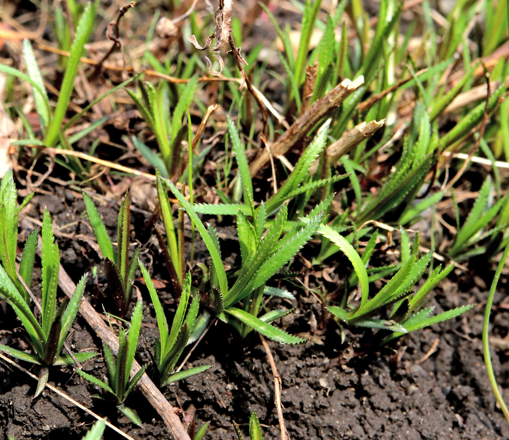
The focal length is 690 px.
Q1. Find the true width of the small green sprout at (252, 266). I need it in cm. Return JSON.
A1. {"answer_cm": 6.8}

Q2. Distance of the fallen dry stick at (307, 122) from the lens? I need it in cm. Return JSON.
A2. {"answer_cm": 34.9}

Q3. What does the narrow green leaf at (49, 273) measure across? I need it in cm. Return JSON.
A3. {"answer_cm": 0.7}

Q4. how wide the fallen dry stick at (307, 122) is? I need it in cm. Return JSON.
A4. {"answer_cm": 0.8}

